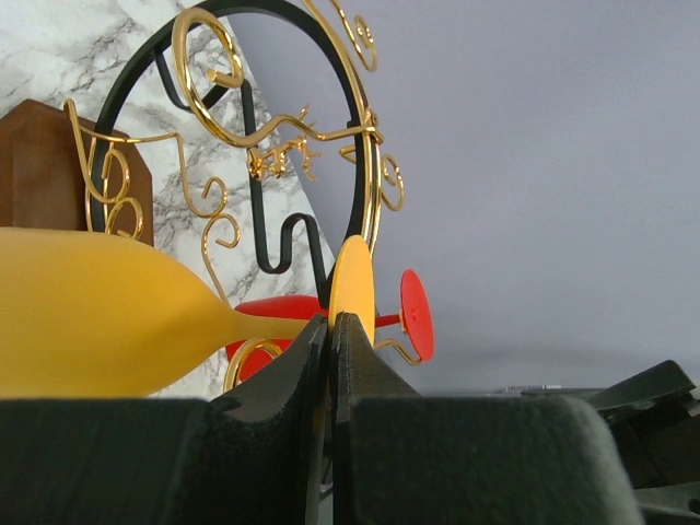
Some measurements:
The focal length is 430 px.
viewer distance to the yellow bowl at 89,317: 117 mm
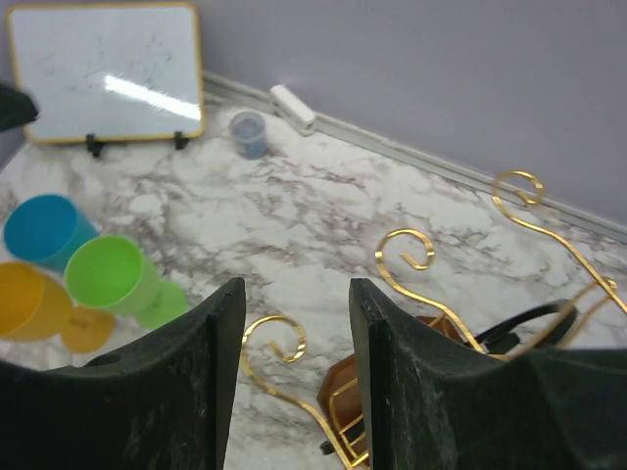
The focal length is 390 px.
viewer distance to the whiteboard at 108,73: 628 mm
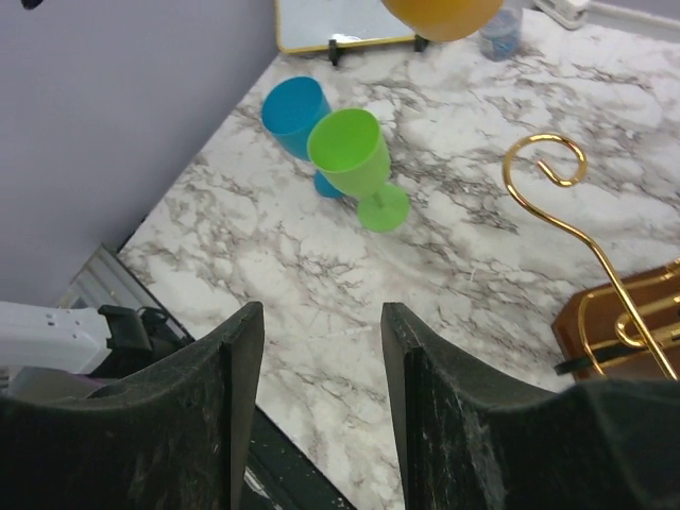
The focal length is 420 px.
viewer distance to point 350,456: 494 mm
